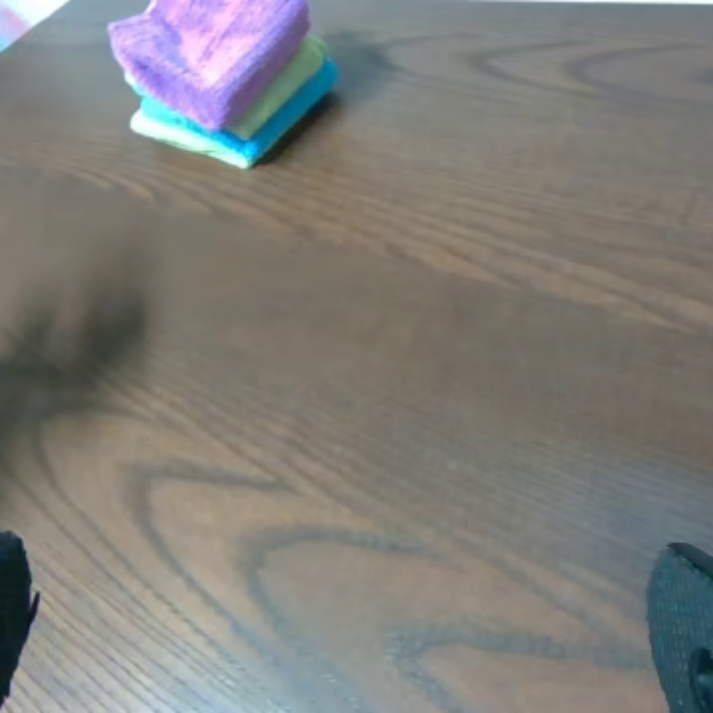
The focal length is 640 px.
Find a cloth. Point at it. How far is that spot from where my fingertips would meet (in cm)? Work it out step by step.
Where the fingertips would meet: pixel (333, 589), depth ≈ 9.5 cm
Cloth: pixel (203, 50), depth ≈ 51.7 cm
Forward = object depth - fingertip depth = 51.7 - 9.5 = 42.2 cm
Right of the fingertips ≈ -10.6 cm
Down from the fingertips ≈ -28.0 cm
Straight-line distance = sqrt(forward^2 + right^2 + down^2) = sqrt(42.2^2 + (-10.6)^2 + (-28.0)^2) = 51.7 cm
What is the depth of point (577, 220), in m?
0.435
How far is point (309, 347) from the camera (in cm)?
43.1
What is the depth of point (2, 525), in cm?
41.2
